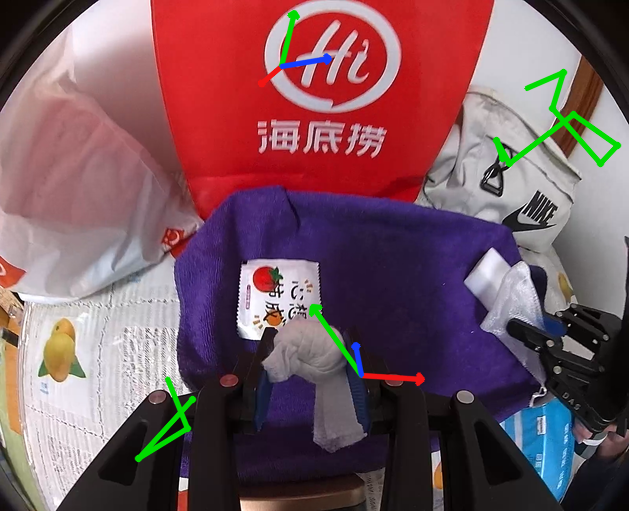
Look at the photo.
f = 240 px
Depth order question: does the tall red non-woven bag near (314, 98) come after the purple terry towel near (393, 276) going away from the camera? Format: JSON {"result": false}
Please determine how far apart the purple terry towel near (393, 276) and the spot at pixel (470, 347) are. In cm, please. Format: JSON {"result_cm": 10.3}
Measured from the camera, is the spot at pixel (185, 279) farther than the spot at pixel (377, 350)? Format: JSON {"result": false}
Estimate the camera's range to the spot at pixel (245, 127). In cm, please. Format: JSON {"result_cm": 14.9}
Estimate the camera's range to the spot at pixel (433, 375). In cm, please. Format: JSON {"result_cm": 16.2}
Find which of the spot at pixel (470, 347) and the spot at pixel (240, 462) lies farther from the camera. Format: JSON {"result": "spot at pixel (470, 347)"}
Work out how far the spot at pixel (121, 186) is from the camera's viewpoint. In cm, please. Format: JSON {"result_cm": 12.9}
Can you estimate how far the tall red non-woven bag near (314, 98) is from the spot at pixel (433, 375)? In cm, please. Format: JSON {"result_cm": 22.4}
